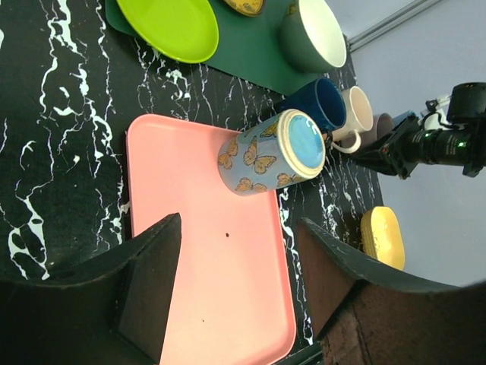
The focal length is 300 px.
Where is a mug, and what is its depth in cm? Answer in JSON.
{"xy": [279, 153], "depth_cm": 31.9}
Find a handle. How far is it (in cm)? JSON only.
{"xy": [355, 147], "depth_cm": 53.3}
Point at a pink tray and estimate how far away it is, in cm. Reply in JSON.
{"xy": [231, 313], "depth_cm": 35.5}
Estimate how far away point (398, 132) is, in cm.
50.9
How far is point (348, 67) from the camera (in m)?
0.79
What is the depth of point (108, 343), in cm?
6.9
